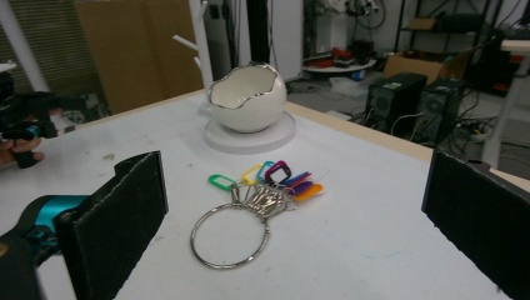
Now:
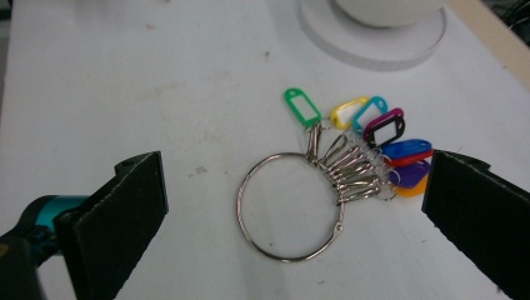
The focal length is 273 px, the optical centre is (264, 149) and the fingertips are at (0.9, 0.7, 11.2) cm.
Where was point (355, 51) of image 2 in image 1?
[246, 145]
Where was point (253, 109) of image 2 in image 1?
[188, 194]
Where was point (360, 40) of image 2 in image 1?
[248, 139]
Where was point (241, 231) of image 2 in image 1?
[200, 261]
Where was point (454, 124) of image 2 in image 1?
[320, 160]
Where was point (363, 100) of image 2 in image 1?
[259, 165]
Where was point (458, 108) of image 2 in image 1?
[319, 153]
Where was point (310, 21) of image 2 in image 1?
[214, 140]
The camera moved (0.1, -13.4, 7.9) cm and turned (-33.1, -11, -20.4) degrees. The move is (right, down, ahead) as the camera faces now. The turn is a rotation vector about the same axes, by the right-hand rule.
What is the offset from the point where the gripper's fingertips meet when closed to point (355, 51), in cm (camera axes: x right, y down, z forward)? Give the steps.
In image 1: (246, 145)
Lens distortion: small
Corrected for the turn = (246, 145) rotated by (33.1, 11, 20.4) degrees = (337, -29)
Parallax in y = -29 − 51 = -80 px
Pixels from centre = -29 − 149 = -178 px
Depth = (focal length × move down − pixels from centre × move ahead) / parallax = (273 × (-13.4) − (-178) × 7.9) / (-80) = (-3658.2 − (-1406.2)) / (-80) = -2252 / (-80) = 28.1 cm
Right of the camera = (x − centre x) × depth / focal length = (355 − 264) × 28.1 / 273 = 9.4 cm
Down from the camera = (y − centre y) × depth / focal length = (51 − 149) × 28.1 / 273 = -10.1 cm
Offset = (right, down, depth) − fingertips = (9.4, -10.1, 28.1) − (0.9, 0.7, 11.2) = (8.5, -10.8, 16.9) cm
Would the fingertips close on that exact spot? no
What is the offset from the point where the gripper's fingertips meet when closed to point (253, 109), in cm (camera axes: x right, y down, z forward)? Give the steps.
In image 1: (188, 194)
Lens distortion: small
Corrected for the turn = (188, 194) rotated by (33.1, 11, 20.4) degrees = (256, 10)
Parallax in y = 10 − 109 = -99 px
Pixels from centre = 10 − 149 = -139 px
Depth = (focal length × move down − pixels from centre × move ahead) / parallax = (273 × (-13.4) − (-139) × 7.9) / (-99) = (-3658.2 − (-1098.1)) / (-99) = -2560.1 / (-99) = 25.9 cm
Right of the camera = (x − centre x) × depth / focal length = (253 − 264) × 25.9 / 273 = -1.0 cm
Down from the camera = (y − centre y) × depth / focal length = (109 − 149) × 25.9 / 273 = -3.8 cm
Offset = (right, down, depth) − fingertips = (-1.0, -3.8, 25.9) − (0.9, 0.7, 11.2) = (-1.9, -4.5, 14.7) cm
Would the fingertips close on that exact spot? no
